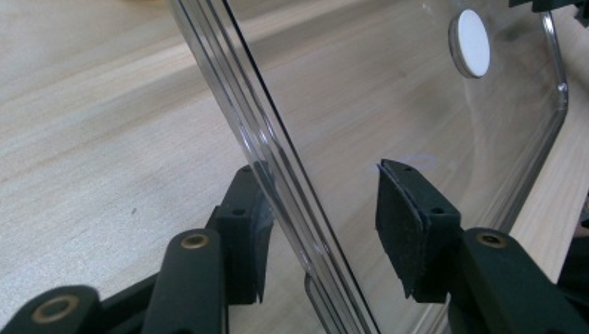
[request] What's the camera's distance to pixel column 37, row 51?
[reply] 13 cm.
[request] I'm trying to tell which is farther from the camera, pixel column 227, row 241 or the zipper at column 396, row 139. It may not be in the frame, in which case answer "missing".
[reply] missing
